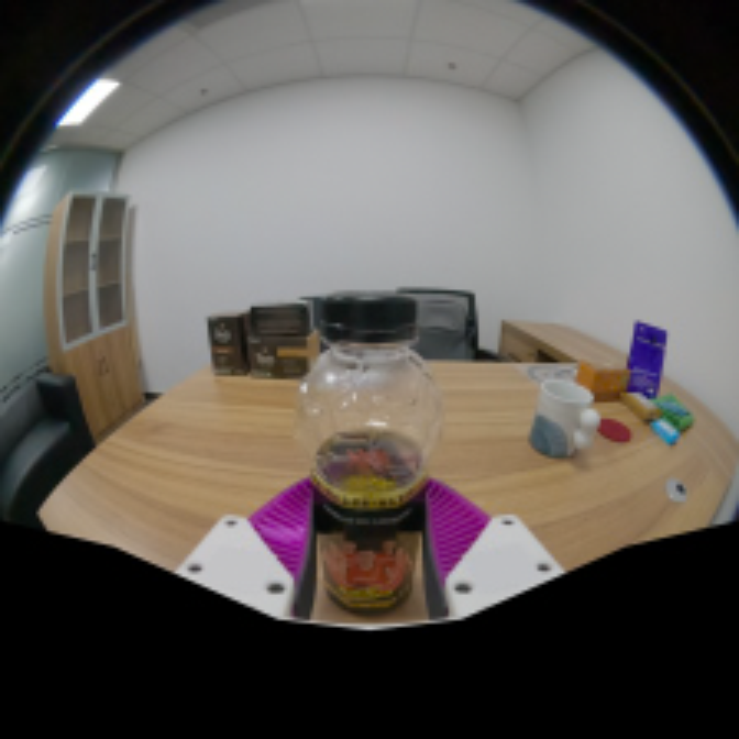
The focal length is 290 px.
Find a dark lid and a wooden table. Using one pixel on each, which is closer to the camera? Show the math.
Dark lid: at (367, 318), depth ≈ 9.5 cm
Wooden table: at (199, 447), depth ≈ 37.0 cm
Depths: 9.5 < 37.0
Closer to the camera: dark lid
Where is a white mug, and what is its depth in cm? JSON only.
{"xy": [559, 414], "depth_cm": 32.8}
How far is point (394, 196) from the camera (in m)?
1.577
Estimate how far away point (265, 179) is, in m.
1.523
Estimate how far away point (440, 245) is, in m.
1.674
